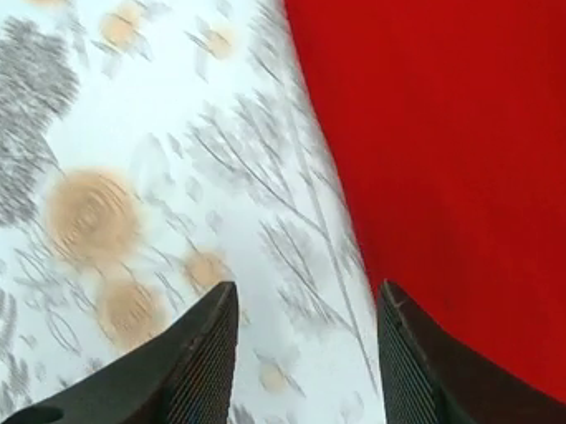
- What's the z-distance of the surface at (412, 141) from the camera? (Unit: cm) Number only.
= 23.3
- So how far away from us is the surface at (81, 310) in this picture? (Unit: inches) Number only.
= 10.8
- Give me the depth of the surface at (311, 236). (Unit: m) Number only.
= 0.250
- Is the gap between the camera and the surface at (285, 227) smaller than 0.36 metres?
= yes
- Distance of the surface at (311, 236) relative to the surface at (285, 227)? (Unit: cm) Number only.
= 1.1
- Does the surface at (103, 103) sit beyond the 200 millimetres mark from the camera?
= yes
